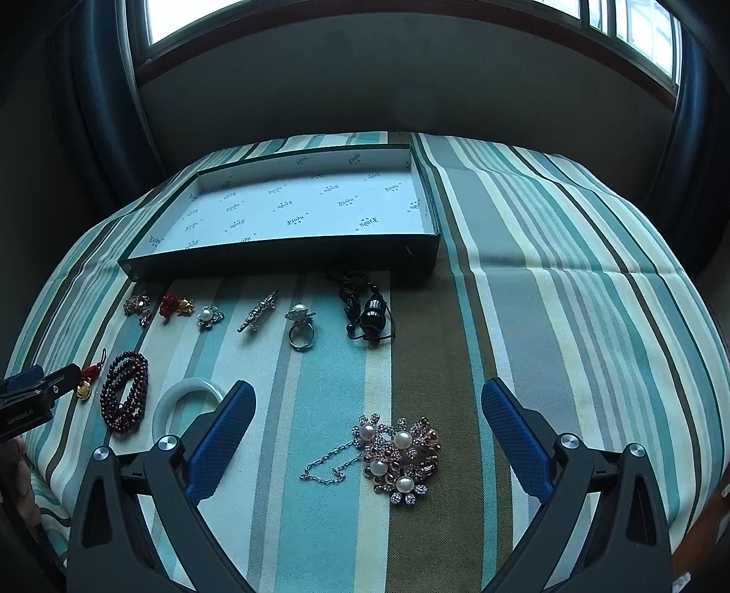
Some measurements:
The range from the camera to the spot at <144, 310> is 8.5 inches.
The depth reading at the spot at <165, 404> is 5.9 inches.
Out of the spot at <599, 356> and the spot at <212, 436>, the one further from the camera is the spot at <599, 356>.
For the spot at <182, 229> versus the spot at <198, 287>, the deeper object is the spot at <182, 229>.
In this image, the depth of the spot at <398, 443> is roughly 4.9 inches.
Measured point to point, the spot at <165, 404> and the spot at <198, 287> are 4.7 inches apart.
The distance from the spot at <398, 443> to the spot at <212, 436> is 3.5 inches.
